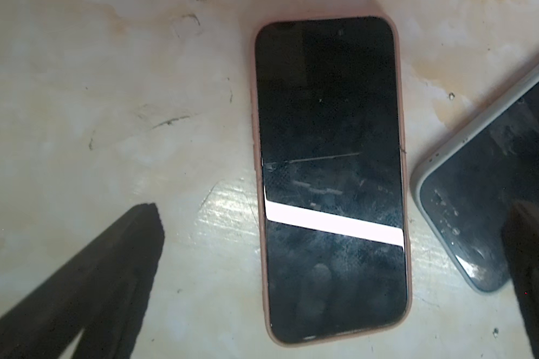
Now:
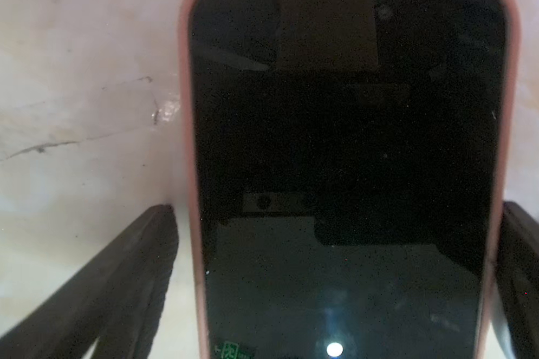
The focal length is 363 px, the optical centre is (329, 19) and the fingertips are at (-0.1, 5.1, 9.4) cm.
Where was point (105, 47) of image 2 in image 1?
[206, 63]
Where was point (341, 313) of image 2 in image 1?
[331, 190]
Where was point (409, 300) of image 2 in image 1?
[367, 180]
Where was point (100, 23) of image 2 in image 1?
[204, 51]
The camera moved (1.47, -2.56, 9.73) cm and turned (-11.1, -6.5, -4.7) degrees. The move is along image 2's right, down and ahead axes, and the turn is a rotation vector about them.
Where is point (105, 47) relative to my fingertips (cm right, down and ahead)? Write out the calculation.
Match in image 1: (206, 63)
Lens distortion: small
Without the rotation = (206, 63) rotated by (11.1, 6.5, 4.7) degrees = (250, -16)
Disparity in x = 250 - 105 = 145 px
Pixels from centre = 250 - 329 = -79 px
Depth = (focal length · move right - pixels from centre · move ahead) / disparity = (363 · 1.47 - (-79) · 9.73) / 145 = (533.61 - (-768.67)) / 145 = 1302.28 / 145 = 9.0 cm
Right of the camera = (x - centre x) · depth / focal length = (105 - 329) · 9.0 / 363 = -5.6 cm
Down from the camera = (y - centre y) · depth / focal length = (47 - 19) · 9.0 / 363 = 0.7 cm
From the fingertips = (right, down, depth) - fingertips = (-5.6, 0.7, 9.0) - (-0.1, 5.1, 9.4) = (-5.5, -4.4, -0.4) cm
Between the fingers? no
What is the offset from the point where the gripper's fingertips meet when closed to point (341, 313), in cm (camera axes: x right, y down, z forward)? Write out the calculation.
Match in image 1: (331, 190)
Lens distortion: small
Without the rotation = (331, 190) rotated by (11.1, 6.5, 4.7) degrees = (361, 112)
Disparity in y = 112 - 313 = -201 px
Pixels from centre = 112 - 19 = 93 px
Depth = (focal length · move down - pixels from centre · move ahead) / disparity = (363 · (-2.56) - 93 · 9.73) / (-201) = (-929.28 - 904.89) / (-201) = -1834.17 / (-201) = 9.1 cm
Right of the camera ≈ 0.3 cm
Down from the camera ≈ 6.9 cm
From the fingertips = (right, down, depth) - fingertips = (0.3, 6.9, 9.1) - (-0.1, 5.1, 9.4) = (0.4, 1.8, -0.3) cm
Between the fingers? maybe
